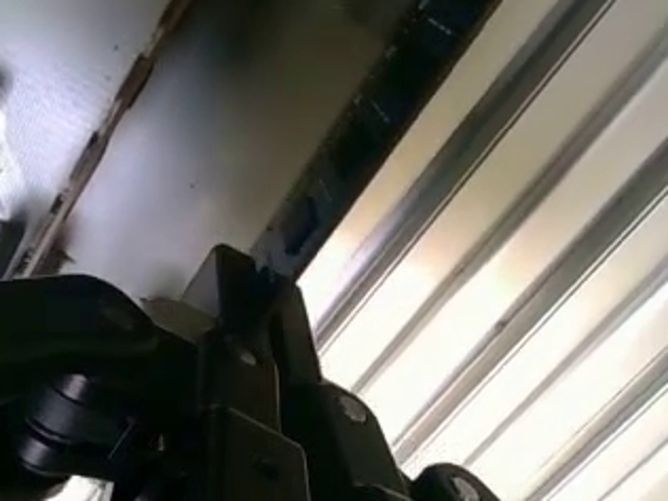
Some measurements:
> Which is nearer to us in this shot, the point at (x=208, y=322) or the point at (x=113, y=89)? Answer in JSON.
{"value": "point at (x=208, y=322)"}
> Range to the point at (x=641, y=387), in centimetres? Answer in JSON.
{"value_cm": 22.1}
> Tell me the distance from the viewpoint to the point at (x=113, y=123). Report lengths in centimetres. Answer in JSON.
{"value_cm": 16.5}
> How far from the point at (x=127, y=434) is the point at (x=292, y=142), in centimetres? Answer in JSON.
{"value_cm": 8.4}
